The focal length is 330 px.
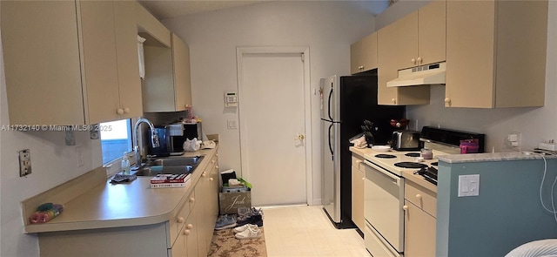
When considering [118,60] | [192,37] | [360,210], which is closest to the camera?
[118,60]

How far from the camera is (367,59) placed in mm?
3576

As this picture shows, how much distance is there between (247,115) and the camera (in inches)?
162

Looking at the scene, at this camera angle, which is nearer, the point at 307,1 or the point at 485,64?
the point at 485,64

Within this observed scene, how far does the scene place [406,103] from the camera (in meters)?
3.01

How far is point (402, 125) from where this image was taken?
130 inches

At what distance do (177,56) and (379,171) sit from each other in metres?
2.20

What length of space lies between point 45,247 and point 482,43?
2531 mm

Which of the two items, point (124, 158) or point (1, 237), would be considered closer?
point (1, 237)

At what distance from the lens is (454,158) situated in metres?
1.72

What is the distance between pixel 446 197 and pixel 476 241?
306mm

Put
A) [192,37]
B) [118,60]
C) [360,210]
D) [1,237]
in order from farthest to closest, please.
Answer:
1. [192,37]
2. [360,210]
3. [118,60]
4. [1,237]

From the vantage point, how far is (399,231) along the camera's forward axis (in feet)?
7.72

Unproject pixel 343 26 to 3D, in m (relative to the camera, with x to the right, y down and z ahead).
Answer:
(0.80, -1.26, 4.09)

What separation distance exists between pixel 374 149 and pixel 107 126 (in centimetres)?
226

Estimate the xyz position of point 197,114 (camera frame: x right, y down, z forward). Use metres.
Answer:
(-0.97, -0.17, 4.01)

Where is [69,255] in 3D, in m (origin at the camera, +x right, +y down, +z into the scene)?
(-0.96, 0.58, 1.52)

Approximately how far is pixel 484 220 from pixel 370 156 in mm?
1117

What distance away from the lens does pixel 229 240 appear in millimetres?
3246

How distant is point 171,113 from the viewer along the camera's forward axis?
4.05 metres

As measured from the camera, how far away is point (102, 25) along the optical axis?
1630 millimetres

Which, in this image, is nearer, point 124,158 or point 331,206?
point 124,158

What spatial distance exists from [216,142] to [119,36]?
2193mm
